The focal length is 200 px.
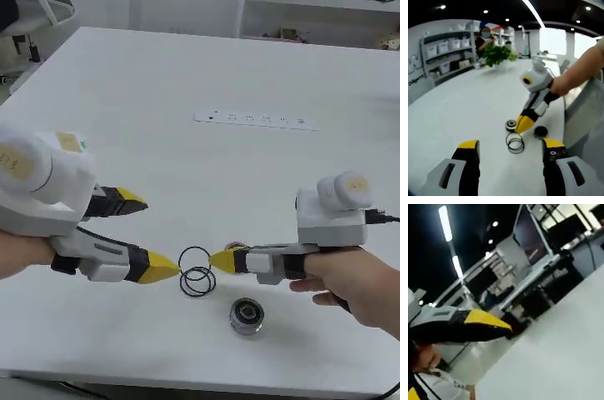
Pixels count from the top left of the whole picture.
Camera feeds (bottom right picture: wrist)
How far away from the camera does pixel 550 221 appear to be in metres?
4.258

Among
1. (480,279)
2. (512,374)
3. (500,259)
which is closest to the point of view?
(512,374)

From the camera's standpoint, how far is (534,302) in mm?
3181

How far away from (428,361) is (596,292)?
0.379m

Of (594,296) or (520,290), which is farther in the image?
(520,290)

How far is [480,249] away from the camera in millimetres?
4866

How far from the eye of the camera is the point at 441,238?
353.3 centimetres

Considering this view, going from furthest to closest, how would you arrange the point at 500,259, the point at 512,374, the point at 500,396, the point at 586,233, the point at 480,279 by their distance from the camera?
the point at 500,259, the point at 480,279, the point at 586,233, the point at 512,374, the point at 500,396

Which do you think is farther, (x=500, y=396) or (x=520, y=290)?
(x=520, y=290)

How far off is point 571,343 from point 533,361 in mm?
91

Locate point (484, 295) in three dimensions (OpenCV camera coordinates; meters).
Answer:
(-0.394, -0.117, 3.678)

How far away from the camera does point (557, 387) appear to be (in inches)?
9.58

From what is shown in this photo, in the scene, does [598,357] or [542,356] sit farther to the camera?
[542,356]

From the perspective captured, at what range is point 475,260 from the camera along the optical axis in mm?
5130

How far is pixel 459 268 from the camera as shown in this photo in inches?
189.44

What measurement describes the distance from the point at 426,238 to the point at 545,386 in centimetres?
353.8

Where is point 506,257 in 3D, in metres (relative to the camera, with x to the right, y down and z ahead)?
(-0.034, -1.048, 4.796)

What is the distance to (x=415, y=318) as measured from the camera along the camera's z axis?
0.763 ft

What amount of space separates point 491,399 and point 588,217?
379.8cm

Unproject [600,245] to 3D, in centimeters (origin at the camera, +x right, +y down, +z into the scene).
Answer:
(90.5, -60.3, 186.0)

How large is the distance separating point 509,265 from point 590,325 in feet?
14.473

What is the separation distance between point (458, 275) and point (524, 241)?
4.404 metres

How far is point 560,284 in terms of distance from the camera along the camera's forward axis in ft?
8.114
